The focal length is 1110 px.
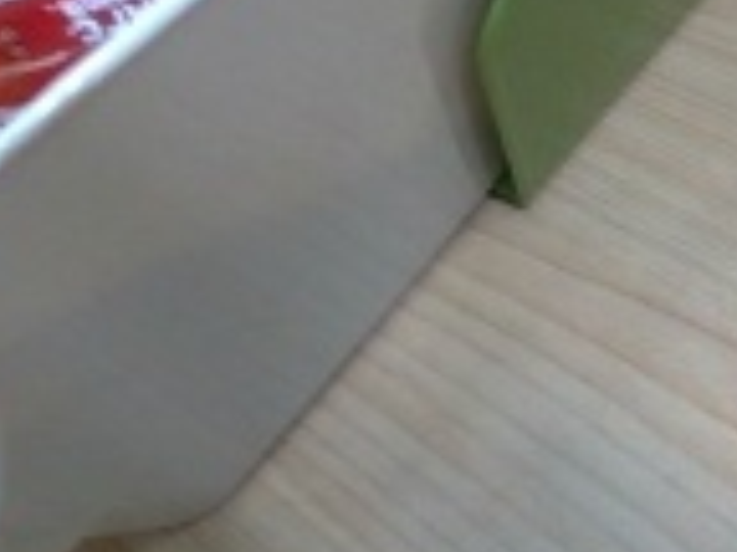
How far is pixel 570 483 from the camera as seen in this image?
20.2 centimetres

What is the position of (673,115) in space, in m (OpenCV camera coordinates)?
(0.066, -0.036, 0.256)

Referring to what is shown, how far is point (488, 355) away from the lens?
0.216 meters

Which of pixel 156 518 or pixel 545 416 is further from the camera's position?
pixel 545 416

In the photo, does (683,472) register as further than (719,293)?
No

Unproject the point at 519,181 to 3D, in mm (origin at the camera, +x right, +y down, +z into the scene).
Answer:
(29, -19, 223)

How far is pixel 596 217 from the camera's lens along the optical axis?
238mm

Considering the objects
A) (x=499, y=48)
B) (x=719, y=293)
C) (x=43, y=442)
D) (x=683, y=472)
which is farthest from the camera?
(x=719, y=293)

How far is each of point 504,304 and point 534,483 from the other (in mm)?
37

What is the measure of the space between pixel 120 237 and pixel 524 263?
0.406ft

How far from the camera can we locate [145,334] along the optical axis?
0.450ft

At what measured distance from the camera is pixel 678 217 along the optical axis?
0.238 m

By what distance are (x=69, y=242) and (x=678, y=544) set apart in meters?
0.125

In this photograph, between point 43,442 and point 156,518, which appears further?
point 156,518

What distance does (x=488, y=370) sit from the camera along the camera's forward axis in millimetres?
214

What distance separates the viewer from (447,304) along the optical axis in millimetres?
223

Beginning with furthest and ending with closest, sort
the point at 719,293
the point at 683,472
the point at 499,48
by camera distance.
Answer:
1. the point at 719,293
2. the point at 683,472
3. the point at 499,48

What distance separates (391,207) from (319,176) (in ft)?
0.109

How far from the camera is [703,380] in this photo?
216mm

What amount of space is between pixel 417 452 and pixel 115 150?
4.26 inches

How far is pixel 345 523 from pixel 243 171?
0.267 feet

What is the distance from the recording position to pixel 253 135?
0.134 metres

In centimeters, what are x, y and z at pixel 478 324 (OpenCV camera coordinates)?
(2.0, 0.9, 22.0)
